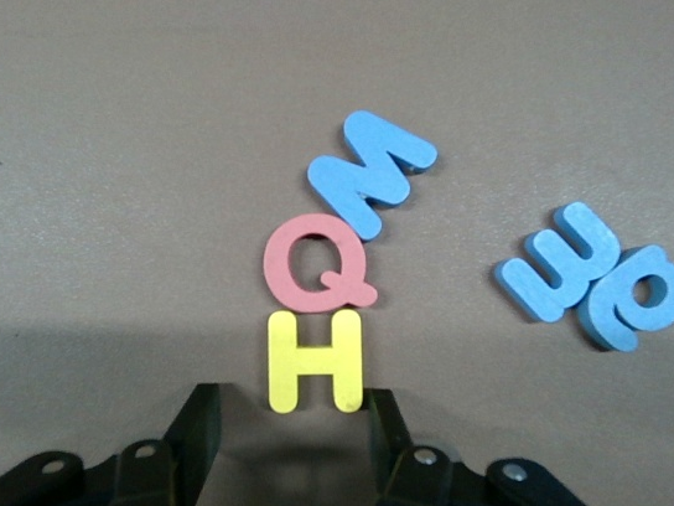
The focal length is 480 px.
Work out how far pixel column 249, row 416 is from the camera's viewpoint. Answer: 6.1 inches
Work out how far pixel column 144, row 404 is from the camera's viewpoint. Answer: 6.1 inches
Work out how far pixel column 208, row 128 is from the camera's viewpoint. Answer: 6.5 inches
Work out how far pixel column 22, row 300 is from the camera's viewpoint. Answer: 6.2 inches
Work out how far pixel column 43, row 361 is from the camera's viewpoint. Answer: 6.2 inches
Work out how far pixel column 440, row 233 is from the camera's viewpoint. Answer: 6.3 inches
